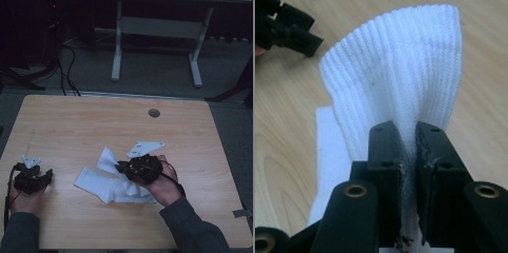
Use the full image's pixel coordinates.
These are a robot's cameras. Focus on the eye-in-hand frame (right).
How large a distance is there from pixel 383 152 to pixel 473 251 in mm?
35

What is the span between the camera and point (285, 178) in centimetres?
24.5

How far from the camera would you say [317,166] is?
0.250 meters

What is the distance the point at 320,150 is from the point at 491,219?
0.213 m

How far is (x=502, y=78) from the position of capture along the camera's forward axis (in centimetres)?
31.3

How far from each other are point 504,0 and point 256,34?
32.4 cm

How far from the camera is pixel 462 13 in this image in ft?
1.243

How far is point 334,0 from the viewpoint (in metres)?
0.399

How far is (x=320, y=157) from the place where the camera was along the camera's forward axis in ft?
0.836

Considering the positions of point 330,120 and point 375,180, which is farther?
point 330,120

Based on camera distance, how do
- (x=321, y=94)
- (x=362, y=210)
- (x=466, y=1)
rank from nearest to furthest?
(x=362, y=210)
(x=321, y=94)
(x=466, y=1)

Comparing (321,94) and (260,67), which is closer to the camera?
(321,94)

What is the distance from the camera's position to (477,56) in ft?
1.094

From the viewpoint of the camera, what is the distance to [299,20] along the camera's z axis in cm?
33.5

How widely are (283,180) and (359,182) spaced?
0.190 m

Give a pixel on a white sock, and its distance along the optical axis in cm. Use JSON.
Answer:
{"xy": [400, 75], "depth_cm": 12.2}

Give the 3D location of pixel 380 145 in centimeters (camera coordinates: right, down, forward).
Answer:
(0.0, 0.6, 9.0)

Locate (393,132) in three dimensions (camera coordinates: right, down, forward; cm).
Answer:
(0.4, 0.2, 10.3)
